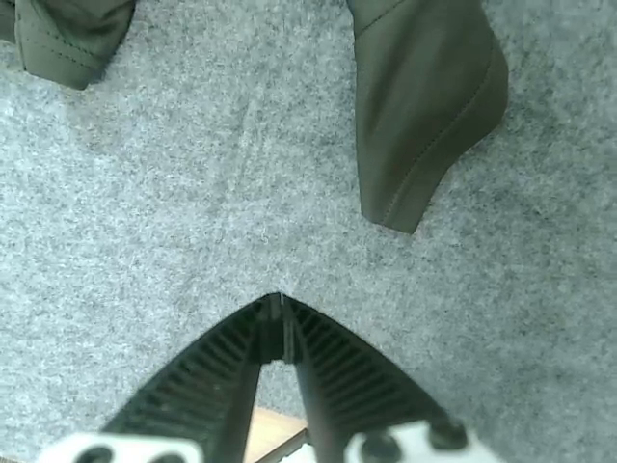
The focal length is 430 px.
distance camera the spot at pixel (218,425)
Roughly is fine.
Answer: 0.08 m
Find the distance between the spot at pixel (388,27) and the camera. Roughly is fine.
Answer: 0.17 m
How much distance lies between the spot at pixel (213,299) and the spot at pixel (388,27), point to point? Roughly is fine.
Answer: 0.16 m
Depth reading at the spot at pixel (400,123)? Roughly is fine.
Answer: 0.19 m
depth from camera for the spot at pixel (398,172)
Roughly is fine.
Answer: 0.20 m
